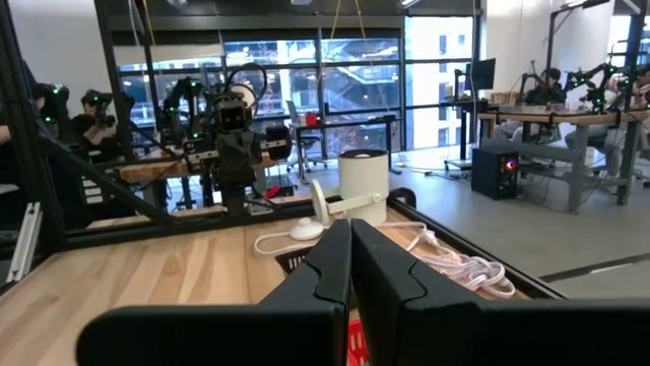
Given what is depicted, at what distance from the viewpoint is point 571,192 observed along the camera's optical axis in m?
2.83

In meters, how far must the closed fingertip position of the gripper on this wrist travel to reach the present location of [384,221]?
0.61

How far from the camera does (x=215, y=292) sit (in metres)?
0.49

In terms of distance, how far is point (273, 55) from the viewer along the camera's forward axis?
4.27 metres

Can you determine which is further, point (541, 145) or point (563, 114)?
point (541, 145)

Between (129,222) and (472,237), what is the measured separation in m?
2.35

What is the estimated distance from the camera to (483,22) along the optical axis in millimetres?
4524

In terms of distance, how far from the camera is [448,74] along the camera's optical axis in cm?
490.9

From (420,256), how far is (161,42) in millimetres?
4089

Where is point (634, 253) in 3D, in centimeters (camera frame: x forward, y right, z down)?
(210.3, 199.7, 47.5)

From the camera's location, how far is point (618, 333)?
1.37 inches

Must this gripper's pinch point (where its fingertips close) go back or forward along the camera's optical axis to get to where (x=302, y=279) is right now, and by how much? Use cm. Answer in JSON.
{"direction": "back", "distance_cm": 4.2}

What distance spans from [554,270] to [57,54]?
428.6 centimetres

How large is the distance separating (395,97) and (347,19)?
1.24m

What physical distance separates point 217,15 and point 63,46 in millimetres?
1616

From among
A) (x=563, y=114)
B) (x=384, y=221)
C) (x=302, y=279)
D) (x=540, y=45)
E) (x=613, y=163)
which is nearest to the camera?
(x=302, y=279)

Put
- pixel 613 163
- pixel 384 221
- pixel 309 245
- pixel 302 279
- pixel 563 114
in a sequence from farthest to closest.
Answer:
pixel 613 163 > pixel 563 114 > pixel 384 221 > pixel 309 245 > pixel 302 279

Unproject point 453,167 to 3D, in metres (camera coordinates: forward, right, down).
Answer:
(4.333, 1.705, -0.164)

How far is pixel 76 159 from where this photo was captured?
64.8cm

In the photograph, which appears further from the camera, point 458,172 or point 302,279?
point 458,172

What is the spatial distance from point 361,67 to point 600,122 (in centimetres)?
283.1

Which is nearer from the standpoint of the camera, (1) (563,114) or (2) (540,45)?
(1) (563,114)

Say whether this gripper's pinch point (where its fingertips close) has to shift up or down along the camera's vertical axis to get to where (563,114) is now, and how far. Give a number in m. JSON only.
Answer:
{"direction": "up", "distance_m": 0.567}

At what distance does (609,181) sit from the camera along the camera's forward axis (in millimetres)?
2865

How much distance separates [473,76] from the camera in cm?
371.9

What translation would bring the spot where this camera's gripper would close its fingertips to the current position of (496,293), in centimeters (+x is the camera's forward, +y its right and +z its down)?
(30.5, 20.7, 12.5)

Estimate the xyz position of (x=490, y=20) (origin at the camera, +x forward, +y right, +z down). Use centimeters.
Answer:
(442.9, 225.1, -214.7)
